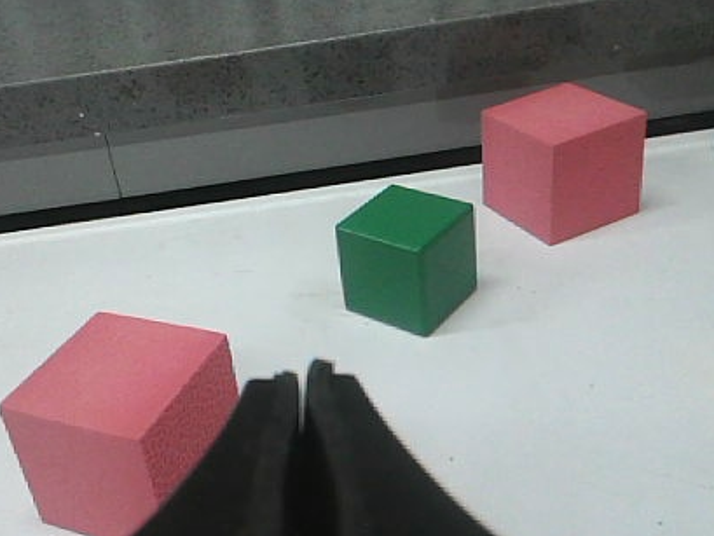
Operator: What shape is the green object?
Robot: A cube
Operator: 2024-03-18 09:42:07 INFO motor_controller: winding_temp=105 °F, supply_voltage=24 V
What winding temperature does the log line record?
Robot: 105 °F
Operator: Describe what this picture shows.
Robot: Two pinkish-red cubes and a green cube sit on a white surface, with dark gripper fingers at the bottom edge and a speckled grey ledge behind.
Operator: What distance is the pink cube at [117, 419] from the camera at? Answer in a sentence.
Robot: The image puts the pink cube at [117, 419] at a depth of 29.1 centimeters.
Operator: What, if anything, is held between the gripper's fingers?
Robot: Nothing
